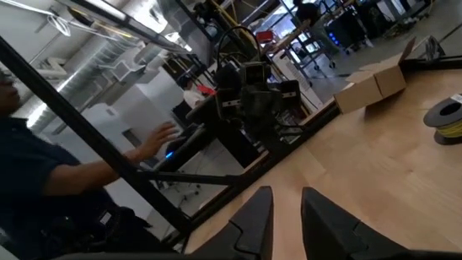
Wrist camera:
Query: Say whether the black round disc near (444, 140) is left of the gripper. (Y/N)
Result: N.
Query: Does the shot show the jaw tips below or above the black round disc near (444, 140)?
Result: Below.
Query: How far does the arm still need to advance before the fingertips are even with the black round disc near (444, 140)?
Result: 10.0 inches.
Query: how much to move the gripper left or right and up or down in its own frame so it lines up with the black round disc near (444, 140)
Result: 9.5 inches to the right, then 2.2 inches down.
